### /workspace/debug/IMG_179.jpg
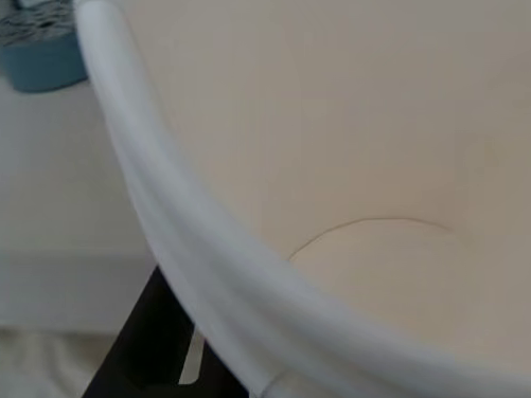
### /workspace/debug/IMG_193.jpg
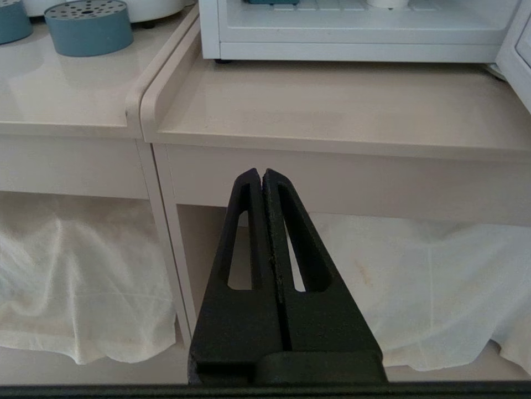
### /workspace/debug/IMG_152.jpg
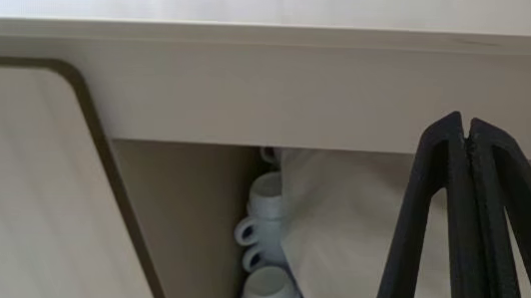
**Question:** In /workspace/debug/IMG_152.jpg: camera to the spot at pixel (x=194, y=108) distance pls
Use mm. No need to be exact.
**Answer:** 517mm

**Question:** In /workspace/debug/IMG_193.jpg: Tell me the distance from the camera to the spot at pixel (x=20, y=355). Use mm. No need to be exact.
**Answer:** 748mm

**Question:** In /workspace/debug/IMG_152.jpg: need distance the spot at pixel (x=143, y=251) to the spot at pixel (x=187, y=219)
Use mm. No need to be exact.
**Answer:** 91mm

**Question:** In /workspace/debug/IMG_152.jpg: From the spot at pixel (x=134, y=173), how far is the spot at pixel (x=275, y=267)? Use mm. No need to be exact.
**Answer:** 293mm

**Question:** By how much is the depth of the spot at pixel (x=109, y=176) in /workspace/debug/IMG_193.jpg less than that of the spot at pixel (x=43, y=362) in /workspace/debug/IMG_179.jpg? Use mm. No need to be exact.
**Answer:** 476mm

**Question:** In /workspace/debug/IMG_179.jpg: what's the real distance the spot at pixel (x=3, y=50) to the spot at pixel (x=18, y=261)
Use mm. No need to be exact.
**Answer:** 275mm

